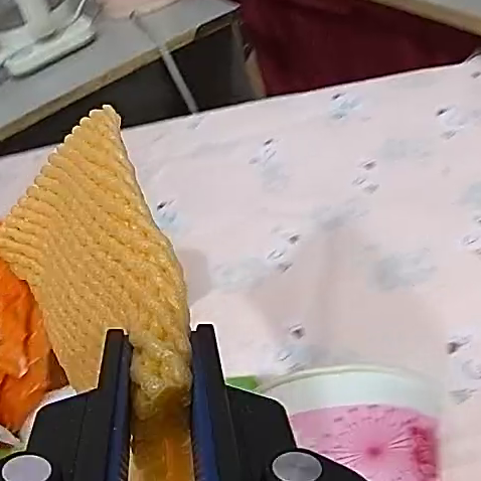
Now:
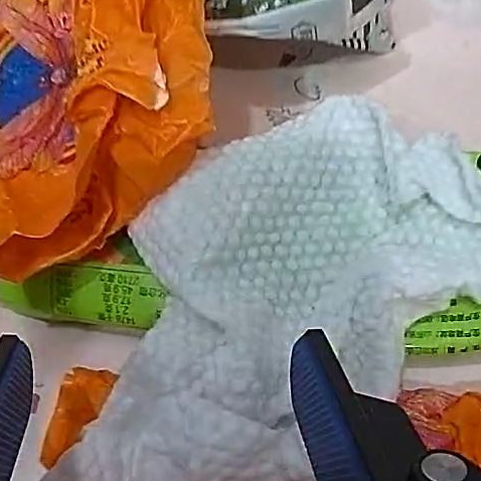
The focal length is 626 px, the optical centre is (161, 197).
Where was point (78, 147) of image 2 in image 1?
out of view
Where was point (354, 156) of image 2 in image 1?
hidden
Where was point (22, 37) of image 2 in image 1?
out of view
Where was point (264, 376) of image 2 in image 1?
out of view
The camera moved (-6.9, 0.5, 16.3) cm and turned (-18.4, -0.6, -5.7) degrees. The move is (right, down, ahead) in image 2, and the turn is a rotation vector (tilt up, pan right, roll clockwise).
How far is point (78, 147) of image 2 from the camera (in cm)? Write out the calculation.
Match in image 1: out of view, so can't triangulate
Depth by eye: about 15.4 cm
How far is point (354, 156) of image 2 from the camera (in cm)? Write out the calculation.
Match in image 1: hidden, so can't triangulate
Depth by eye: about 15.2 cm
